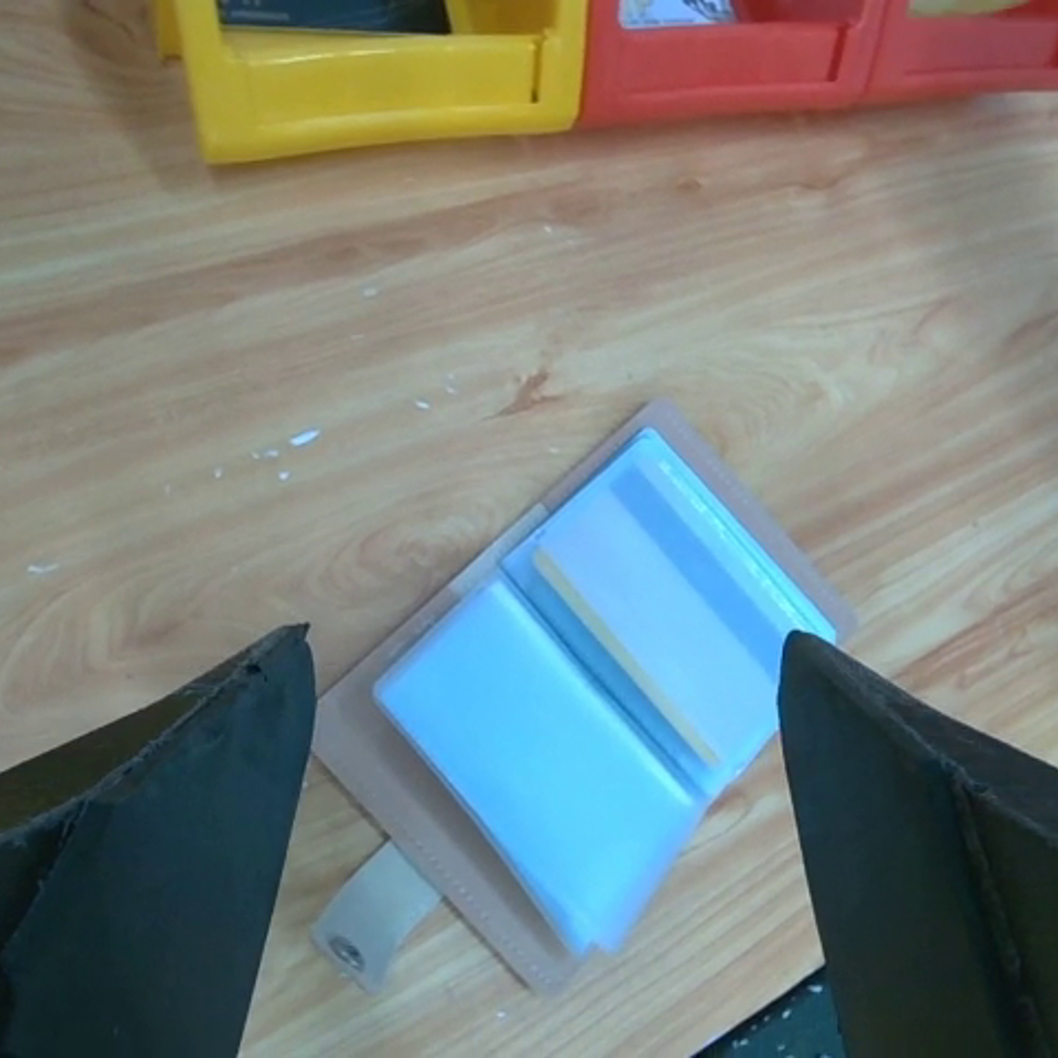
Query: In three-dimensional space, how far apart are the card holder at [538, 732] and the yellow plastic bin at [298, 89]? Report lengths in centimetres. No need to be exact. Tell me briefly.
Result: roughly 19 cm
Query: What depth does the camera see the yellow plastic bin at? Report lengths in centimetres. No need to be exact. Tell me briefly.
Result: It's about 27 cm away.
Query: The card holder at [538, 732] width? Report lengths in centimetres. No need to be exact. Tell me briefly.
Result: 10 cm
